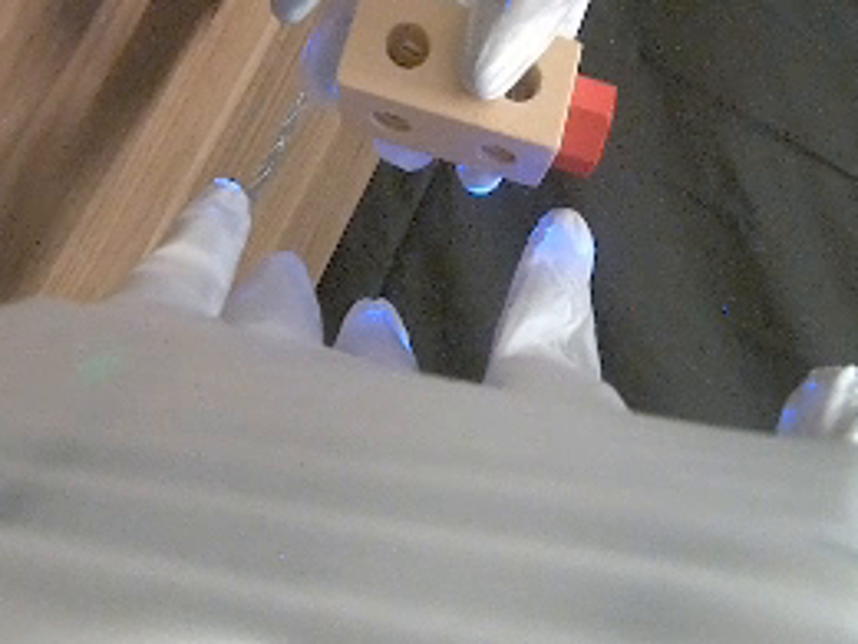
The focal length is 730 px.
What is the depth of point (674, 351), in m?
0.68
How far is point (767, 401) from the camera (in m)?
0.68
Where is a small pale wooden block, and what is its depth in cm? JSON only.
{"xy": [404, 97], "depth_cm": 19.2}
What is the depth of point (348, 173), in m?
0.60
